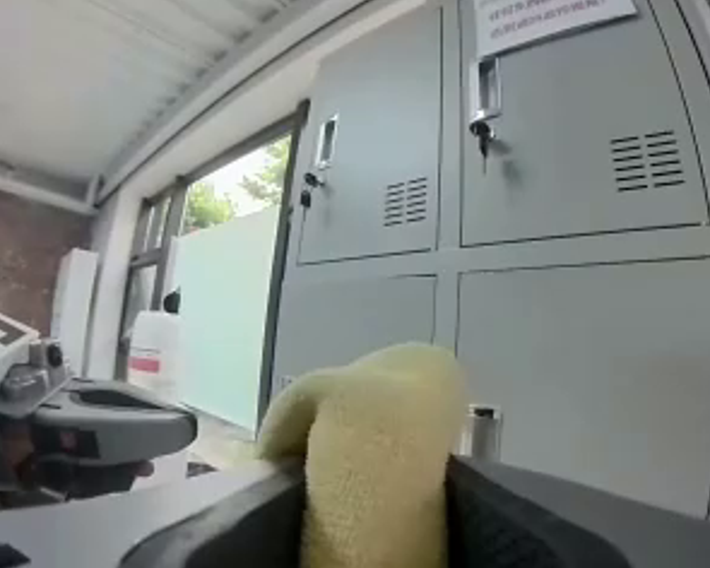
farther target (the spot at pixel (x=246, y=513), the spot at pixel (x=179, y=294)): the spot at pixel (x=179, y=294)
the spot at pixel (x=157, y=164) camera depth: 2.97m
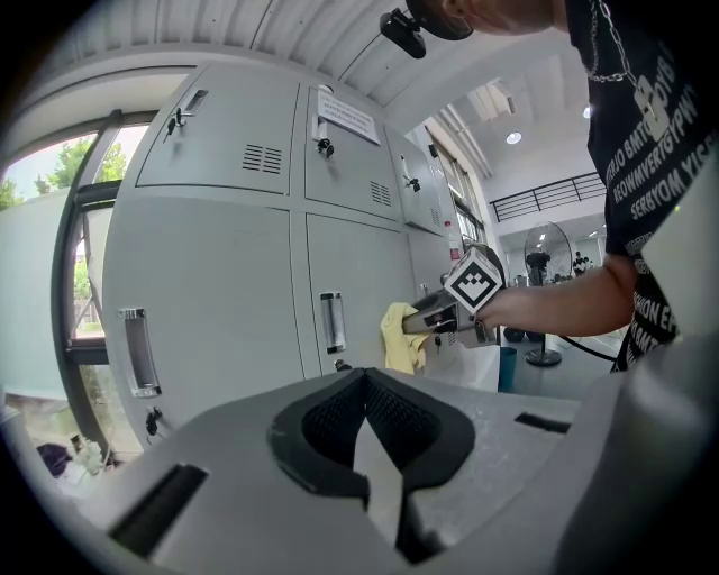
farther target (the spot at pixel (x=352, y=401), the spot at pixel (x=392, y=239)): the spot at pixel (x=392, y=239)
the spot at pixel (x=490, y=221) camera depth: 4.13m
